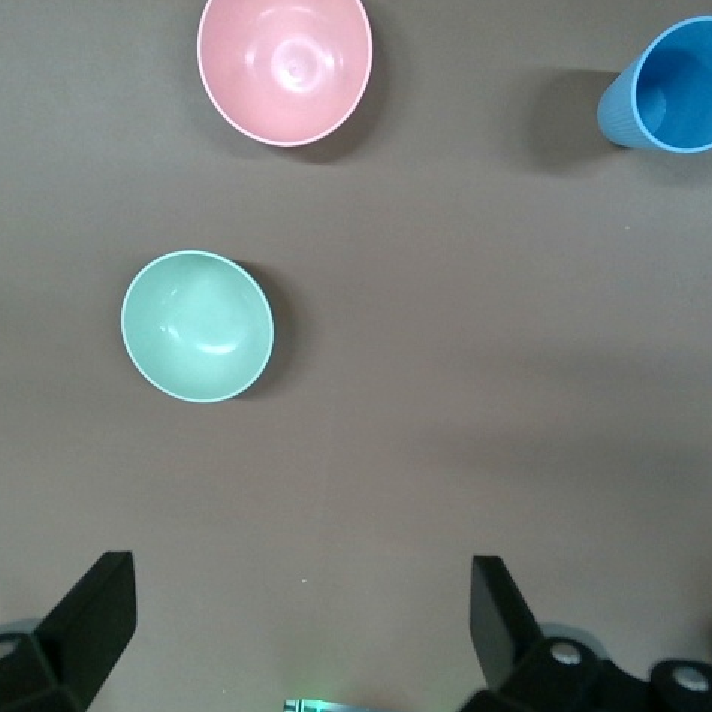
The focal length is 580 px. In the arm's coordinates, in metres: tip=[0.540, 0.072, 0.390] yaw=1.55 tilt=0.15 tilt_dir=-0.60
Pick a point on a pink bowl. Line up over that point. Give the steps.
Pink bowl: at (284, 60)
Spot straight below the gripper: (363, 323)
Gap right in the picture: about -0.064 m
Gap up in the picture: about 0.226 m
Picture right, in the arm's axes = (cos(yaw), sin(yaw)) = (cos(1.55), sin(1.55)) = (0.021, 1.000)
Picture up, in the arm's axes = (-sin(yaw), cos(yaw)) = (-1.000, 0.021)
Move = gap right * picture right + gap up * picture up = -0.064 * (0.021, 1.000) + 0.226 * (-1.000, 0.021) = (-0.227, -0.059) m
New position = tip + move = (0.540, 0.072) + (-0.227, -0.059) = (0.313, 0.013) m
Distance to move = sqrt((-0.227)^2 + (-0.059)^2) = 0.235 m
Already lined up (within 0.02 m)? 0.235 >= 0.02, so no
